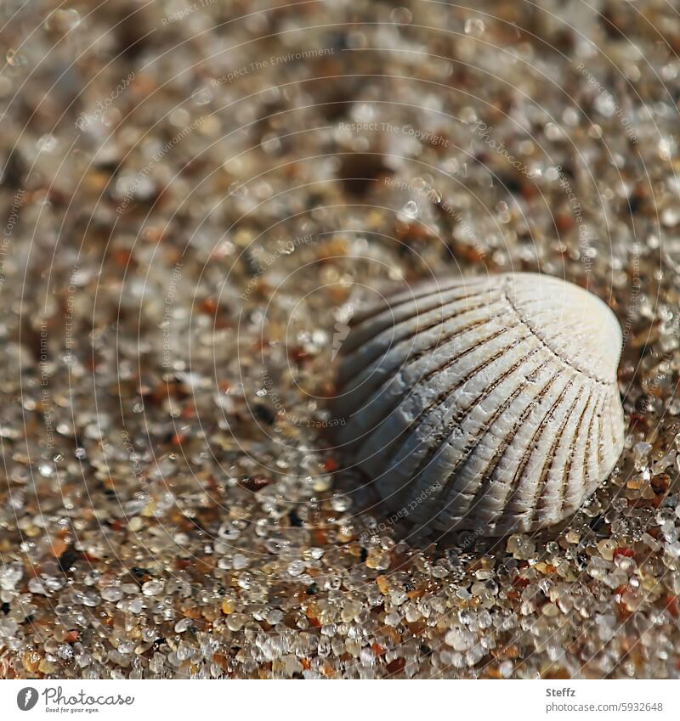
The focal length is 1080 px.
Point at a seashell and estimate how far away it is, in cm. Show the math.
Location: (484, 400)
Opposite edges: (337, 413), (617, 390)
Size in the image = √((617 - 337)² + (413 - 390)²) = 281 px
Actual size ≈ 1.7 cm
Depth = focal length · actual size / size in the image = 1080 · 1.7 / 281 = 6.5 cm
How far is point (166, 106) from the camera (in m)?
0.074
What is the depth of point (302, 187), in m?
0.076
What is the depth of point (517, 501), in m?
0.066
